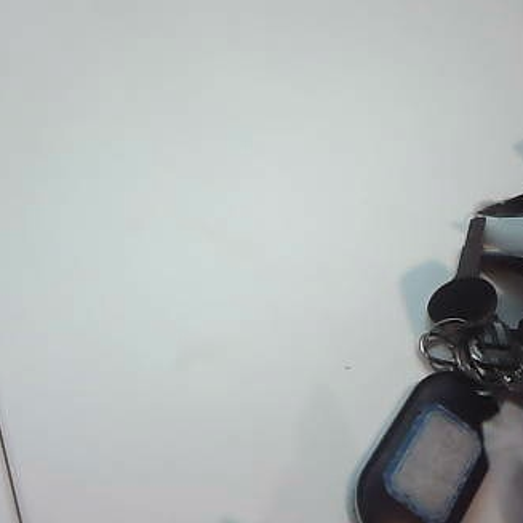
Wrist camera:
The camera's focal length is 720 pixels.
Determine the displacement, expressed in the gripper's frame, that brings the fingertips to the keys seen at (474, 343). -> Right: 0.079 metres, down: 0.109 metres and forward: 0.155 metres.
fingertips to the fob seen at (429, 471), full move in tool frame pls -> Right: 0.054 metres, down: 0.118 metres and forward: 0.103 metres.
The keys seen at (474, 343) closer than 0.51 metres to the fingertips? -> Yes.
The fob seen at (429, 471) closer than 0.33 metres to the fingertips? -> Yes.
